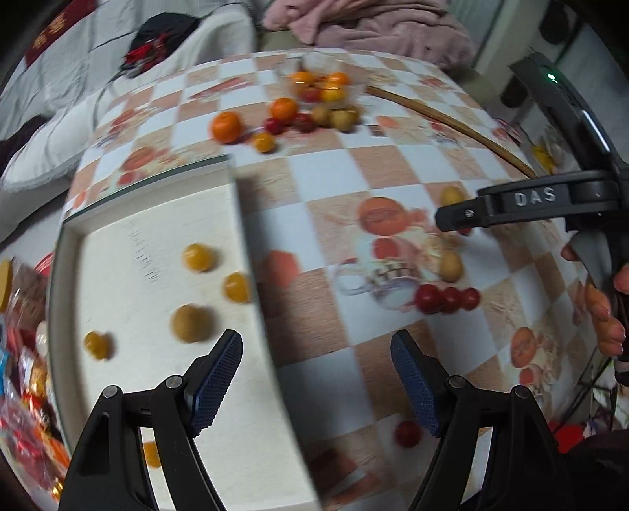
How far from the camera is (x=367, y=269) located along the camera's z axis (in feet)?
0.625

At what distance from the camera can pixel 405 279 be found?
0.624 feet

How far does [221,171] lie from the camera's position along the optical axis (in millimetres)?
194

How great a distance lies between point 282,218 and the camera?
0.201 m

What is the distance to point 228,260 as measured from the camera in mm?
179

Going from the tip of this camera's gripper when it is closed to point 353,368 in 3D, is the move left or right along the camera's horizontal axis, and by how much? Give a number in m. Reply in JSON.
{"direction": "right", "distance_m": 0.026}

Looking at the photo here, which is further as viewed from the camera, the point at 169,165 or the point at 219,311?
the point at 169,165

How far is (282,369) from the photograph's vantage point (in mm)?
157

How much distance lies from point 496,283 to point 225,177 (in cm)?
28.4

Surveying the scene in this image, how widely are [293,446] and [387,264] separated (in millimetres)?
158

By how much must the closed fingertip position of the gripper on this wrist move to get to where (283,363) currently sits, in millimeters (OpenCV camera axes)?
(-23, 31, 28)

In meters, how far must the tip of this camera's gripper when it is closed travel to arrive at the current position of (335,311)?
0.048

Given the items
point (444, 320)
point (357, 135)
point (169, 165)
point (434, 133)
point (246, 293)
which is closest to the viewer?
point (246, 293)

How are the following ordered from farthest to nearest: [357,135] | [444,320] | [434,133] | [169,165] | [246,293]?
[434,133], [357,135], [169,165], [444,320], [246,293]

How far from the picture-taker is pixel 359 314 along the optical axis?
17.7cm

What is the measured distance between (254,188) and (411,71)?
46.8 cm

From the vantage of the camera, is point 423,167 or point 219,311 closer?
point 219,311

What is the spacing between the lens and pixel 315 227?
200mm

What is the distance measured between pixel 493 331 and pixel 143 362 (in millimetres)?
301

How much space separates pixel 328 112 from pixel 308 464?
33.7 cm

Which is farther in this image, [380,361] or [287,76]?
[287,76]

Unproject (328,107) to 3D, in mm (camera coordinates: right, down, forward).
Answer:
(15, -204, 259)

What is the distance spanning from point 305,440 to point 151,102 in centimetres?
51.2

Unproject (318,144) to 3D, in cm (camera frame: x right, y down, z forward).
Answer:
(0.1, -13.5, 24.1)

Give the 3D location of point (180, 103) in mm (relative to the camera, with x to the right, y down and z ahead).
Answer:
(-211, -254, 267)

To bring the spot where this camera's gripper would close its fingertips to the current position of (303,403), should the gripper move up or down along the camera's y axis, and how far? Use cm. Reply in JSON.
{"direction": "down", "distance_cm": 5.8}

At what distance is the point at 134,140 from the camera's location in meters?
0.234
